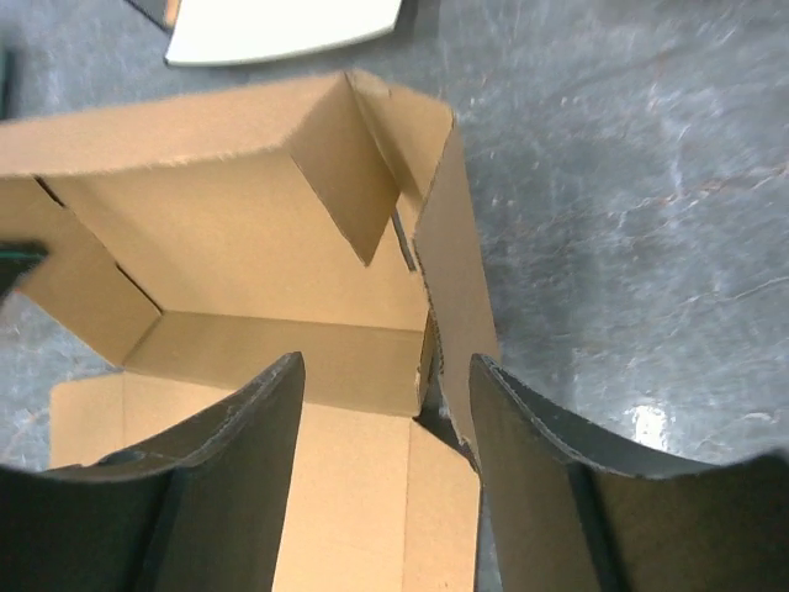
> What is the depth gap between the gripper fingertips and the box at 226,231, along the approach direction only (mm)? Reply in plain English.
Measured along the approach axis, the fingertips are short of the box at 226,231 by 146 mm.
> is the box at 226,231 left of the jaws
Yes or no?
yes
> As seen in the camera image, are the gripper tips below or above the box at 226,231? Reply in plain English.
In the camera image, the gripper tips are below the box at 226,231.
